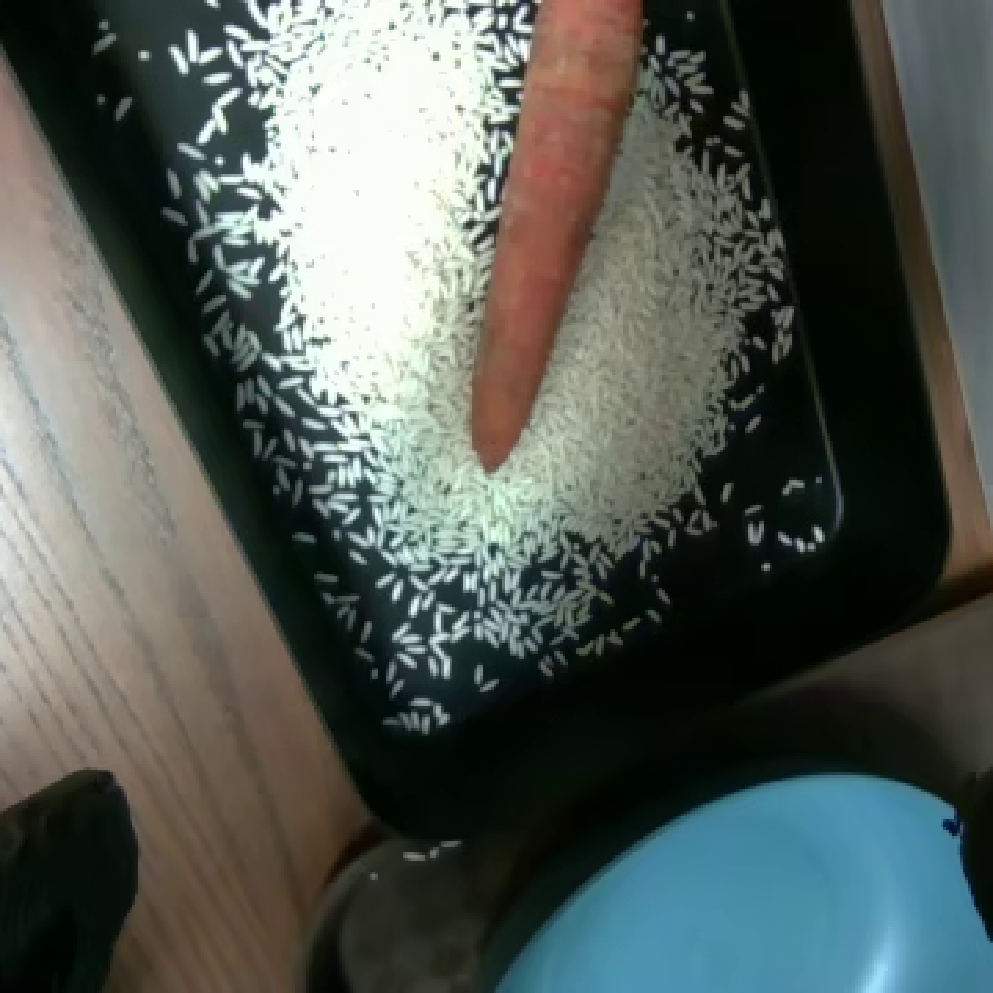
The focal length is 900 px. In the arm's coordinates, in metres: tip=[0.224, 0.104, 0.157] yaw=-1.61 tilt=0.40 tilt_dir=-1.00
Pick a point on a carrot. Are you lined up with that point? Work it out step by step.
Carrot: at (580, 78)
Going straight down, the gripper lands at: (344, 486)
Gap right in the image ≈ 0.057 m
Gap up in the image ≈ 0.103 m
Image right, in the arm's axes = (cos(yaw), sin(yaw)) = (cos(-1.61), sin(-1.61)) = (-0.039, -0.999)
Image up, in the arm's axes = (-sin(yaw), cos(yaw)) = (0.999, -0.039)
Move = gap right × image right + gap up × image up = 0.057 × (-0.039, -0.999) + 0.103 × (0.999, -0.039) = (0.101, -0.061) m
Target = tip + move = (0.224, 0.104) + (0.101, -0.061) = (0.325, 0.043) m
Length of the move = √(0.101² + (-0.061)²) = 0.118 m
Lined up (within 0.02 m)? 0.118 ≥ 0.02, so no
